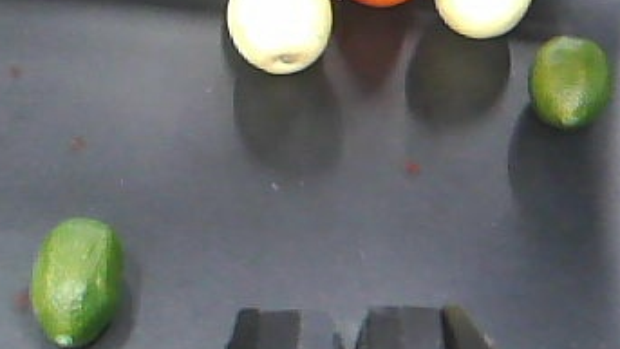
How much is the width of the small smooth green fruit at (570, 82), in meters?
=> Roughly 0.060 meters
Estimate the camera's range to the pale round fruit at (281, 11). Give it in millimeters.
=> Roughly 665 millimeters
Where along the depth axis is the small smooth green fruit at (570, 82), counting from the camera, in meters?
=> Roughly 0.665 meters
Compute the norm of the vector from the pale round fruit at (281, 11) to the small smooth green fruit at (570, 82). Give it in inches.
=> Roughly 8.8 inches
